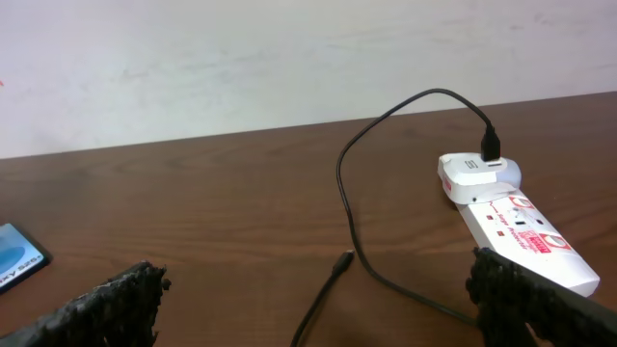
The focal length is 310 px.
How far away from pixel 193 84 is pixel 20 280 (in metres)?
0.391

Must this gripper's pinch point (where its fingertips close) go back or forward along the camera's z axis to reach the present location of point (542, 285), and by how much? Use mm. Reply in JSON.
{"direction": "back", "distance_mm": 24}

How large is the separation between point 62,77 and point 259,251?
0.568 meters

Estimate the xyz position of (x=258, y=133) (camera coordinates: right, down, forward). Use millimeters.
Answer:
(-92, -76, 619)

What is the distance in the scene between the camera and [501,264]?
83mm

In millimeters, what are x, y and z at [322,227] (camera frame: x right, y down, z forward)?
(19, 64, 361)

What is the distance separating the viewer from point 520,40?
514 millimetres

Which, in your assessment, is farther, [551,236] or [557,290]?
[551,236]

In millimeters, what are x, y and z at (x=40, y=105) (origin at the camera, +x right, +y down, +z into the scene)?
(-548, -138, 641)

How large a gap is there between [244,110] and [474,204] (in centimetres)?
44.3

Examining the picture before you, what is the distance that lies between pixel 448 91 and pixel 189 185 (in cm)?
45.6

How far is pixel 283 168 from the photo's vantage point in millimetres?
489

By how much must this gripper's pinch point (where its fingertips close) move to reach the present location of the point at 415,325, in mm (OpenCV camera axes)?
(87, 87, 152)

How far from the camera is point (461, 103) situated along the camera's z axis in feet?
1.878

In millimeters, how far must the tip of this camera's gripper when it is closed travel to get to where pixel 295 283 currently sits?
218

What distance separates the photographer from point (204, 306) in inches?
11.55

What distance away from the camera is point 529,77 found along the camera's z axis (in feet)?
1.771

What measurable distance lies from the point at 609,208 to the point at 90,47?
0.796 metres

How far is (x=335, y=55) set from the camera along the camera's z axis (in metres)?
0.548

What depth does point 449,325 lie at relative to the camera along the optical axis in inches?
9.51

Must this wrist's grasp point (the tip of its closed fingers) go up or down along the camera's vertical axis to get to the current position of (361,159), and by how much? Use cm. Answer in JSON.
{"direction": "up", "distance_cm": 5.4}

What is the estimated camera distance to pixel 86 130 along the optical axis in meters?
0.665

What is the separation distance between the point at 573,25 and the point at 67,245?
2.678 ft

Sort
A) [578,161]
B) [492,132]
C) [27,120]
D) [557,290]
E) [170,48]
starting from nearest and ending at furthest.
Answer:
[557,290] < [492,132] < [578,161] < [170,48] < [27,120]

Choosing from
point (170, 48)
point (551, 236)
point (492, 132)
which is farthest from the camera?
point (170, 48)

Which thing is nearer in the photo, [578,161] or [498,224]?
[498,224]

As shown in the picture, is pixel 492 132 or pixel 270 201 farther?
pixel 270 201
